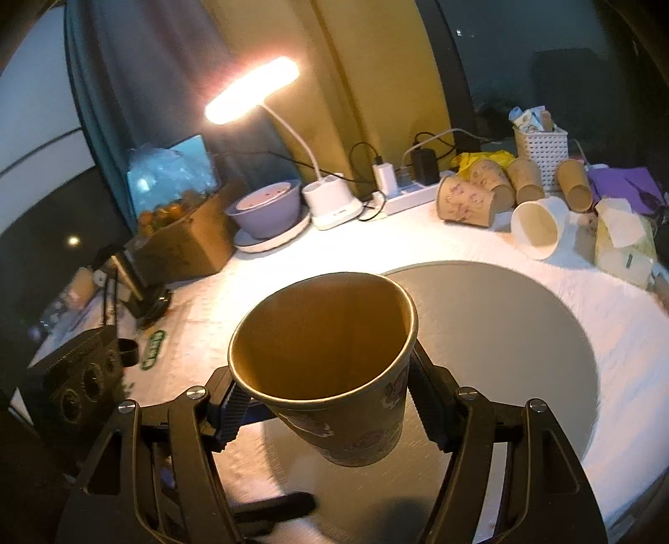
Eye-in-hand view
depth order the cardboard box vs the surface at x=518, y=457 - farther = cardboard box
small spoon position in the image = Not in frame.
sensor-to-power strip distance (cm) = 44.4
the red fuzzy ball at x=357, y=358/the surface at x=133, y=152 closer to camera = No red fuzzy ball in view.
line length the surface at x=369, y=155 to the surface at x=342, y=307 (cm) = 43.7
purple bowl visible = Yes.
the surface at x=452, y=96 or the brown paper cup at x=334, y=376 farther away = surface at x=452, y=96
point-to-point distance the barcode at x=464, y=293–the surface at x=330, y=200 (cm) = Barcode not visible.
